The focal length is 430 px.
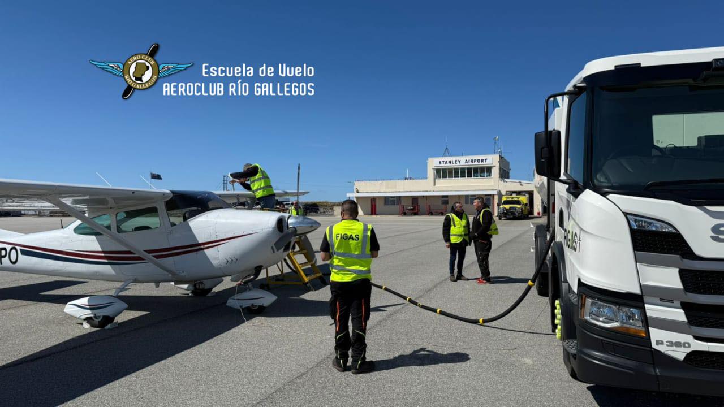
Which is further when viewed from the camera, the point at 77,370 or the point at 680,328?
the point at 77,370

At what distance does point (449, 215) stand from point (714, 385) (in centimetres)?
689

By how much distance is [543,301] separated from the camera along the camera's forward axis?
7.41 meters

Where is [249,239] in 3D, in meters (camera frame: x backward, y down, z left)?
(-6.43, 0.53, 1.67)

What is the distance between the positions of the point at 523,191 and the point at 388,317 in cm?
5150

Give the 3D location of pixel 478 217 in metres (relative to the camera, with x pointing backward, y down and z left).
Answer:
(-9.41, 0.30, -2.54)

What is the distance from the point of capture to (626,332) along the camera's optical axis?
2.79 meters

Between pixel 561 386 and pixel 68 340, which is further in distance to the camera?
pixel 68 340

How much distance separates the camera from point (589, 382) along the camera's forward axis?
2.94 meters

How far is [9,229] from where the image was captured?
96.8ft

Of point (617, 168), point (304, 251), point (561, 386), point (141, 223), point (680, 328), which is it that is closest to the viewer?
point (680, 328)

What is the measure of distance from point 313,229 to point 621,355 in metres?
5.41

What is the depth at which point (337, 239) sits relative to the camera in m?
4.52

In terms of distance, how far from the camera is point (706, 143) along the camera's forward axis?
3.46 m

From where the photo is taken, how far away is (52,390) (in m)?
4.01

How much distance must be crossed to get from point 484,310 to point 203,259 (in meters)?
4.45

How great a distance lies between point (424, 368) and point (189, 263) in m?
4.10

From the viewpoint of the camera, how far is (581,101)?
3727 millimetres

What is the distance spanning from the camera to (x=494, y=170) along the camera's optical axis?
55906 millimetres

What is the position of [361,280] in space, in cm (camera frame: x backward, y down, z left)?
(-445, 79, 0)

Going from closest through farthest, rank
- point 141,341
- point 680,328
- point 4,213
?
point 680,328 < point 141,341 < point 4,213

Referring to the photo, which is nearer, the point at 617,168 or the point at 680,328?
the point at 680,328

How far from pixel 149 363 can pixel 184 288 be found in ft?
12.0
